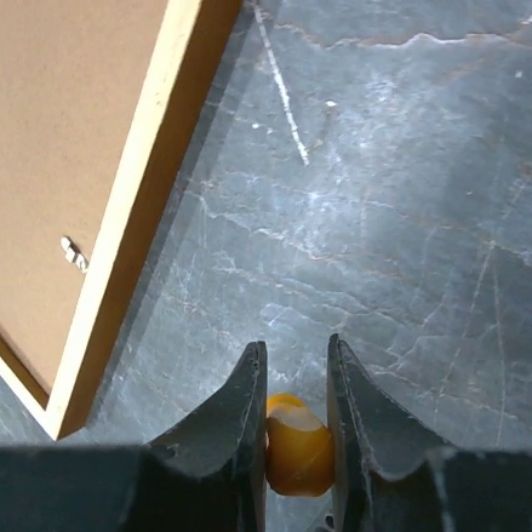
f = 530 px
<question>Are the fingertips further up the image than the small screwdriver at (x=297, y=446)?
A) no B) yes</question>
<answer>B</answer>
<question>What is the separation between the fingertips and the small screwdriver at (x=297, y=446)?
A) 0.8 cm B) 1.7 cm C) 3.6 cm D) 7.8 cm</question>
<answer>C</answer>
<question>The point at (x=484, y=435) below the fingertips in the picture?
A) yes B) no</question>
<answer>A</answer>
